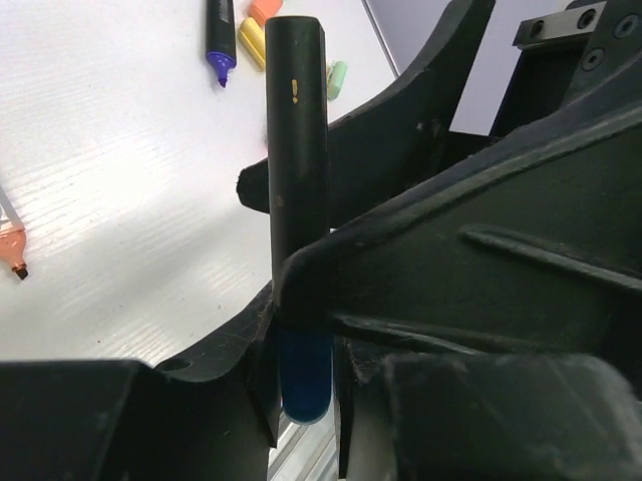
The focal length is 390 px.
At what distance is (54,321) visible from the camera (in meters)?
0.229

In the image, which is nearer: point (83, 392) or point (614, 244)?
point (83, 392)

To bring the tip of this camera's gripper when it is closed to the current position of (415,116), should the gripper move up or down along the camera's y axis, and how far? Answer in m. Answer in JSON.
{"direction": "up", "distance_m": 0.065}

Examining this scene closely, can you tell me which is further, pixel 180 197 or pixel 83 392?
pixel 180 197

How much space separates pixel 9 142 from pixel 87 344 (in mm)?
127

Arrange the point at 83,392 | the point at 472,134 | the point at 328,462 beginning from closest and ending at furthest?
the point at 83,392 < the point at 328,462 < the point at 472,134

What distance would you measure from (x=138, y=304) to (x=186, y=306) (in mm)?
33

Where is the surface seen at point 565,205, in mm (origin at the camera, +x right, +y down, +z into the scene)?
(43, -7, 70)

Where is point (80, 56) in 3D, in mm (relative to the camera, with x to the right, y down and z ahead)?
(-165, -128, 263)

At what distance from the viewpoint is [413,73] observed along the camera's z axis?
0.482 feet

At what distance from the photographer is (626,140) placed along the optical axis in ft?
0.220

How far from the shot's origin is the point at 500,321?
0.248 feet

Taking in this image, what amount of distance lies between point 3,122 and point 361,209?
222mm

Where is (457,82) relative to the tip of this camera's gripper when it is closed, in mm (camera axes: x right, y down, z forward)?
(57, -79, 0)

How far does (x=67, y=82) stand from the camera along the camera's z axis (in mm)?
255

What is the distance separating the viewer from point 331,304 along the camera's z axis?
69mm

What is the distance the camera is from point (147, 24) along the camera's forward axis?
0.301 meters

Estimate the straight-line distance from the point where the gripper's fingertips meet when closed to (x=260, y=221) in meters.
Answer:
0.206

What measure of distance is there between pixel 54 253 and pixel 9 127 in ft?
0.254

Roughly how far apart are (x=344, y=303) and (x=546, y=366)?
0.038 m

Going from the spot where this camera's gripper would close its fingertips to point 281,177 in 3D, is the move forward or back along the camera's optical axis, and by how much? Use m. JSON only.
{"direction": "back", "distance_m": 0.061}

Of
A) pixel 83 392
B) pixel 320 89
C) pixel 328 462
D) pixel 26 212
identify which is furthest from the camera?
pixel 26 212

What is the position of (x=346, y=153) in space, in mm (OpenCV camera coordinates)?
(8, -34, 146)

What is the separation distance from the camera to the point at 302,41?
81 mm

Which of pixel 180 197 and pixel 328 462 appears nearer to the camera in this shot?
pixel 328 462

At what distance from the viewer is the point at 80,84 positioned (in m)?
0.260

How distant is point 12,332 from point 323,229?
8.49 inches
